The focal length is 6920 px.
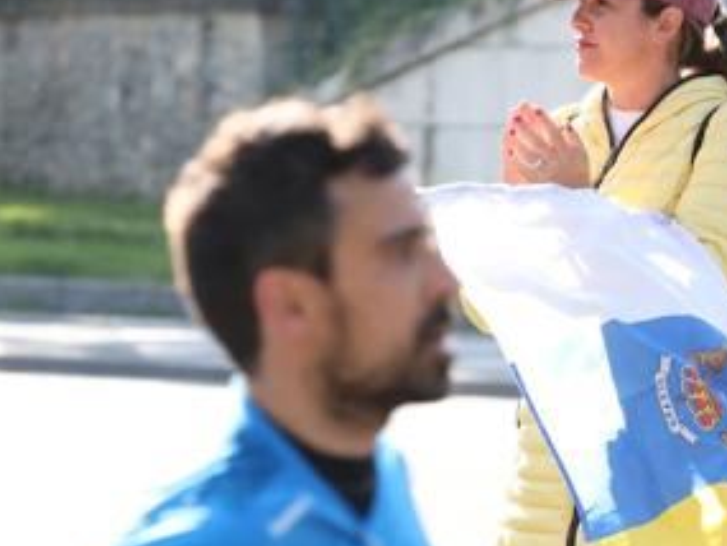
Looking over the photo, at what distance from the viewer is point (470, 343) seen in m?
44.7

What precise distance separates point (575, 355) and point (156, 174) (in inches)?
1985

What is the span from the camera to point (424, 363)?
612cm

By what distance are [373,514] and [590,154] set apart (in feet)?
18.0

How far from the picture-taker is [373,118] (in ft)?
20.8

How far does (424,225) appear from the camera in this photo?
6.28 meters

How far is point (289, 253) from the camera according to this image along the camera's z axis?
20.0 ft

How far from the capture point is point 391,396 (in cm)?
611

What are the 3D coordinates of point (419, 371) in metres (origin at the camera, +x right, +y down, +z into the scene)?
(0.05, 0.09, 6.12)

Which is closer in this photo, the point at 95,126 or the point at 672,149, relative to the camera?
the point at 672,149

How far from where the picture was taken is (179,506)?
6.09 m

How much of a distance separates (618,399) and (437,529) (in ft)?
50.0

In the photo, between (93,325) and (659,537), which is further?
(93,325)

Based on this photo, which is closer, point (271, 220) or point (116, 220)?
point (271, 220)

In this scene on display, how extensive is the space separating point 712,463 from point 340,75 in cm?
4492

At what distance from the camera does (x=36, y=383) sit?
3906cm

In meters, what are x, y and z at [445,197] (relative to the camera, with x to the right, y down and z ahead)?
(0.13, -0.12, 11.08)

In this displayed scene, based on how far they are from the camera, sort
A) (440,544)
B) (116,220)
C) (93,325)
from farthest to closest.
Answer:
(116,220) → (93,325) → (440,544)

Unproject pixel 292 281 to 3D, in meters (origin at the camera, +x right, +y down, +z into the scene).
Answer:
(-0.06, 0.01, 6.09)

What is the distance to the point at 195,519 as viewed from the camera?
19.8 ft

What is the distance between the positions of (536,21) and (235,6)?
7.09 metres

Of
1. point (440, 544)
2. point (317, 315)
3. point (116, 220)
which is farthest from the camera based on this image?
point (116, 220)

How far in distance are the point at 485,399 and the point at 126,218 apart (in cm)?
2086
